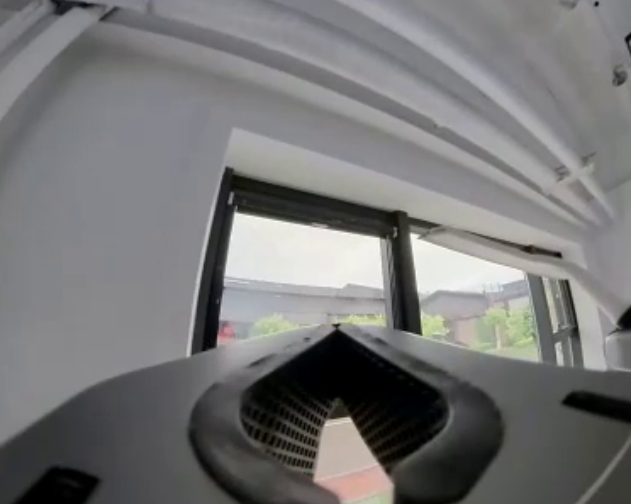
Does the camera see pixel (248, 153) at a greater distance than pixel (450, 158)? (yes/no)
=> No.
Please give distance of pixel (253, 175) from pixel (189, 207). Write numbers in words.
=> Forty-two centimetres.
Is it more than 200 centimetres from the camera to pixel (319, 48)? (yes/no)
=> No.
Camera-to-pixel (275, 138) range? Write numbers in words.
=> Eighty-two centimetres.
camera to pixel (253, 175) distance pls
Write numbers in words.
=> One hundred three centimetres.
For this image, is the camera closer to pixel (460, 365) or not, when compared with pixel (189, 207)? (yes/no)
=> Yes.
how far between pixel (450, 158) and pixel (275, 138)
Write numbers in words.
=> Ninety-four centimetres.
